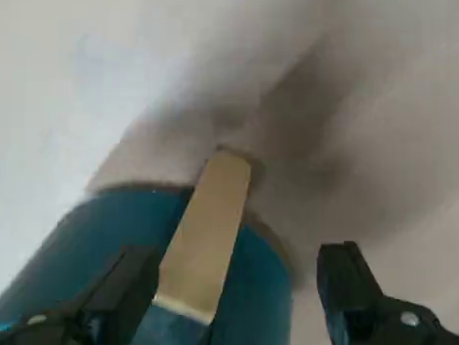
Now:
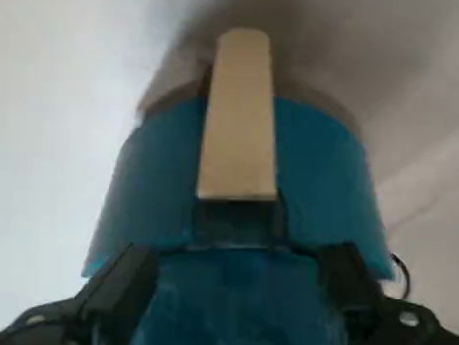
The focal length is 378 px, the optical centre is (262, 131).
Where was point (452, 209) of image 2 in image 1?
out of view
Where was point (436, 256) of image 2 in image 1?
out of view
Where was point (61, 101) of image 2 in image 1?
[20, 239]
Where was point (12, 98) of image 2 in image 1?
out of view
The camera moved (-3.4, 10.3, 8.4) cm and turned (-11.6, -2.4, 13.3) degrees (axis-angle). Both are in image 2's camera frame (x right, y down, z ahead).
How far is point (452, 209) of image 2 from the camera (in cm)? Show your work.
In image 1: out of view, so can't triangulate
Estimated depth: about 41.2 cm
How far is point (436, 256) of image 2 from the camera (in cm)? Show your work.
In image 1: out of view, so can't triangulate
Estimated depth: about 49.1 cm
